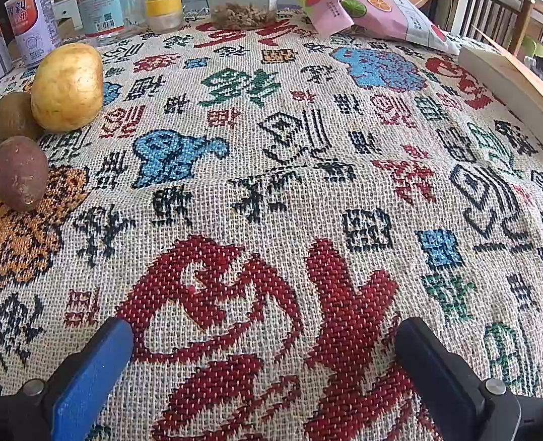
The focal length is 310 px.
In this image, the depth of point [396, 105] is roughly 21 cm.
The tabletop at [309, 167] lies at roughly 15 cm from the camera.
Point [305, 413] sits 9 cm from the camera.
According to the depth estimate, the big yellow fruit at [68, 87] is 15 cm from the camera.
